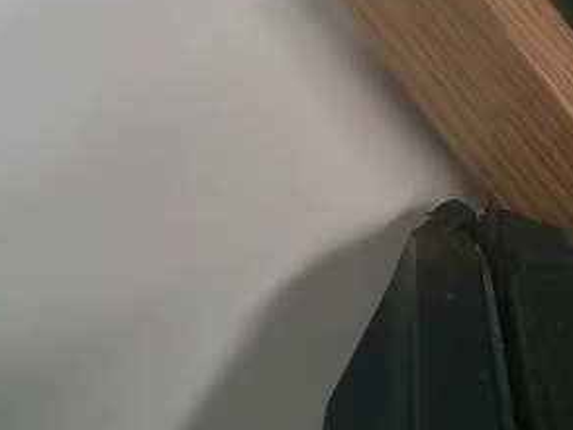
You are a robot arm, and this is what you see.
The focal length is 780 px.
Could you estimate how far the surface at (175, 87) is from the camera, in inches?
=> 3.9 inches.
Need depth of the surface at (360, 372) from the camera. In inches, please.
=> 2.7 inches.
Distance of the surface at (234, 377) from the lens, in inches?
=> 3.6 inches.
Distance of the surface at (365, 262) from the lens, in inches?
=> 3.9 inches.
